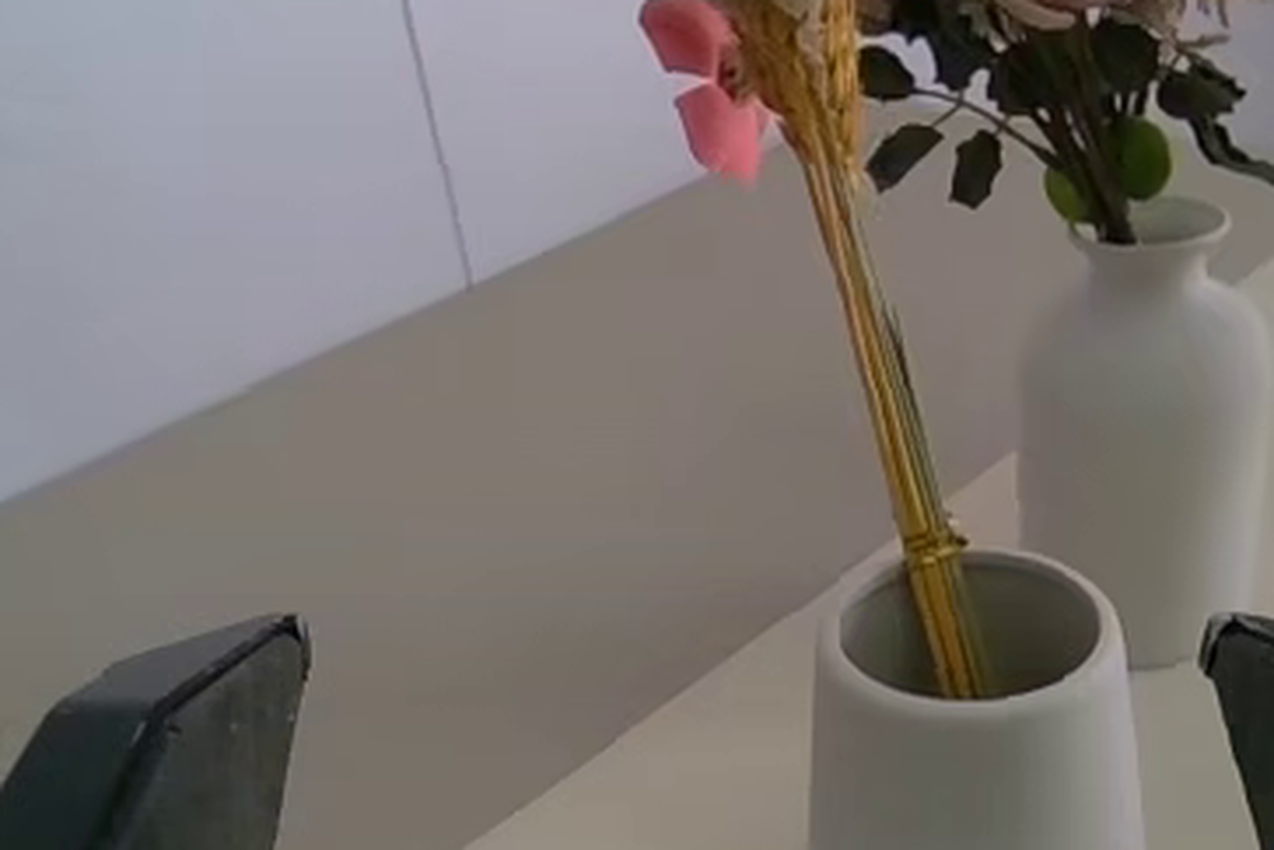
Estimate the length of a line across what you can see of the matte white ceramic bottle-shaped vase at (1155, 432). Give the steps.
Physical size ≈ 7.3 cm
Edges: (1024, 426), (1265, 438)
Size in the image = √((1265 − 1024)² + (438 − 426)²) = 241 px
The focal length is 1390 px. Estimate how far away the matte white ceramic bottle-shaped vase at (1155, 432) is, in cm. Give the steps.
Depth = focal length × physical size / size in the image = 1390 × 7.3 / 241 = 42.1 cm
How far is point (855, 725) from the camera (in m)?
0.25
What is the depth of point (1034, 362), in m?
0.43
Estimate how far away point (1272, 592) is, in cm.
47.3
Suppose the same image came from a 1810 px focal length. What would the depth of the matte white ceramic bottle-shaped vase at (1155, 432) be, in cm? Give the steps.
Depth = focal length × physical size / size in the image = 1810 × 7.3 / 241 = 54.8 cm
